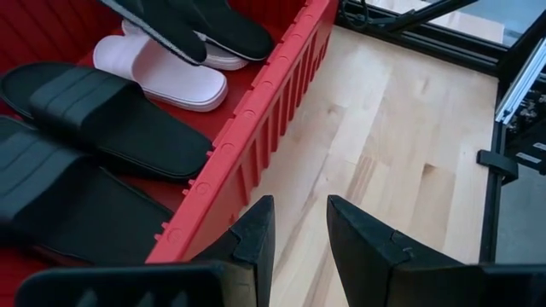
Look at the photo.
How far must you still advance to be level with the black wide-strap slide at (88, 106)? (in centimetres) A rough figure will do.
20 cm
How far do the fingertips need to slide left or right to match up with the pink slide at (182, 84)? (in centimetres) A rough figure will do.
left: 15 cm
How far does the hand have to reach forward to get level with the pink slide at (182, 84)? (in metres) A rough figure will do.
0.34 m
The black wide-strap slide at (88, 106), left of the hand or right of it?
left
